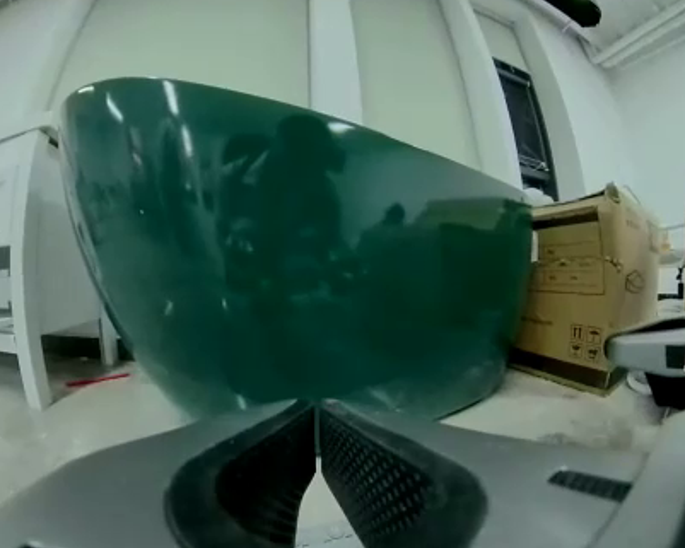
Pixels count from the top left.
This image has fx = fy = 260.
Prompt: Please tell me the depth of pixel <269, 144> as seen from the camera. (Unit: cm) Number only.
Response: 27.7

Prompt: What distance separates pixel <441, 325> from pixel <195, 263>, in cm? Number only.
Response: 39.4

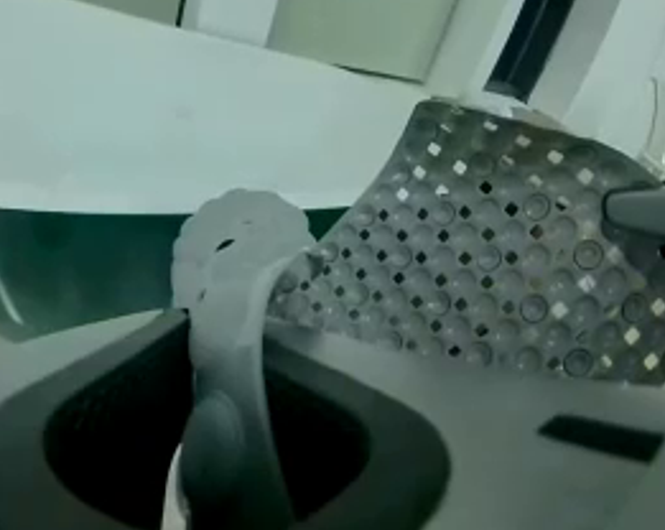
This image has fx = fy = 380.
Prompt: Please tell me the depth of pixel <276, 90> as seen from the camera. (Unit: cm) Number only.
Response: 98.3

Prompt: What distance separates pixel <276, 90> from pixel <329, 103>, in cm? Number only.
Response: 16.7

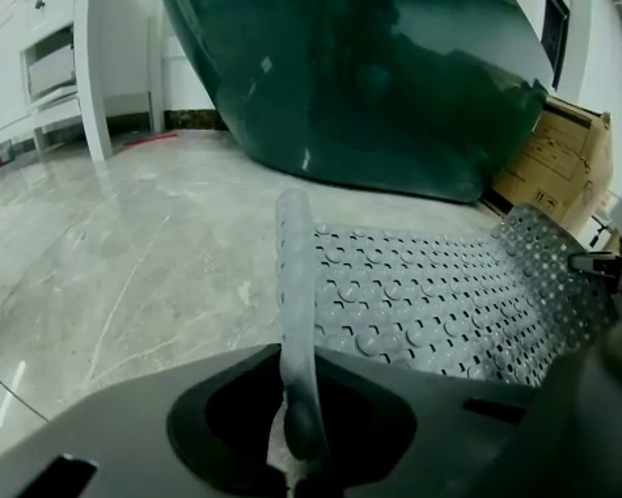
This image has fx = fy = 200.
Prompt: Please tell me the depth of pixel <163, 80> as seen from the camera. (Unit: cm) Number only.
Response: 51.0

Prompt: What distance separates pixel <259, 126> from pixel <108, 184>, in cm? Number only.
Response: 32.5

